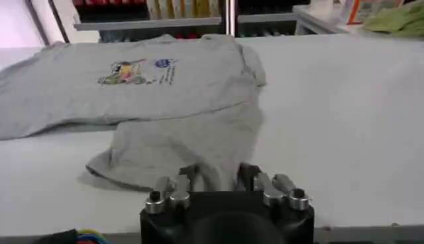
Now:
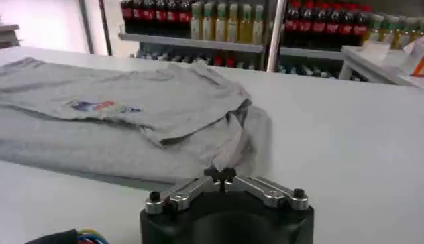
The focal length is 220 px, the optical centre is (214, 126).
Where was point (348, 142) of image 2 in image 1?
[282, 83]
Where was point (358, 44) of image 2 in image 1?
[306, 2]
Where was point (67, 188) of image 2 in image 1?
[55, 150]
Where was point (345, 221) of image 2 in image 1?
[270, 134]
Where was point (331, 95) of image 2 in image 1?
[275, 50]
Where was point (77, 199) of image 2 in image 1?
[65, 155]
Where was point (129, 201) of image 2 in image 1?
[107, 149]
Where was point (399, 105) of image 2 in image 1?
[330, 50]
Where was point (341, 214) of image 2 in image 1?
[268, 130]
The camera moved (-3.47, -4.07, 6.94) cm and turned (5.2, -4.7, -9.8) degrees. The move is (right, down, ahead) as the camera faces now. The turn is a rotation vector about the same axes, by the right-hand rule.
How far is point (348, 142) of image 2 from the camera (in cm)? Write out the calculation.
In image 1: (282, 83)
Lens distortion: small
With the camera's turn undone = (282, 83) rotated by (-5.2, 4.7, 9.8) degrees = (306, 116)
Shift in x = 306 - 348 = -42 px
Pixels from centre = 306 - 214 = 92 px
Depth = (focal length * move right - pixels from centre * move ahead) / shift = (220 * (-3.47) - 92 * 6.94) / (-42) = (-763.4 - 638.48) / (-42) = -1401.88 / (-42) = 33.4 cm
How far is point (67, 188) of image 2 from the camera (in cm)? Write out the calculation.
In image 1: (55, 150)
Lens distortion: small
With the camera's turn undone = (55, 150) rotated by (-5.2, 4.7, 9.8) degrees = (76, 144)
Shift in y = 144 - 188 = -44 px
Pixels from centre = 144 - 126 = 18 px
Depth = (focal length * move down - pixels from centre * move ahead) / shift = (220 * (-4.07) - 18 * 6.94) / (-44) = (-895.4 - 124.92) / (-44) = -1020.32 / (-44) = 23.2 cm
